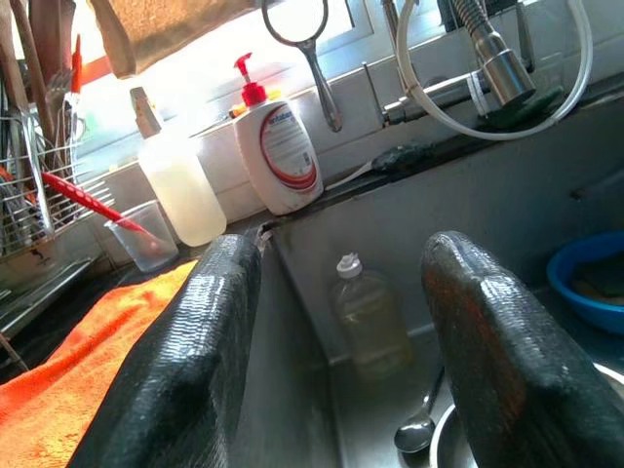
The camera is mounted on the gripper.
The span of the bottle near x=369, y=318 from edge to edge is 0.074 meters.
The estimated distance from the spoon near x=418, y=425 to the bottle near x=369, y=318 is 0.127 meters.
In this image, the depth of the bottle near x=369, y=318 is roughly 0.469 meters.
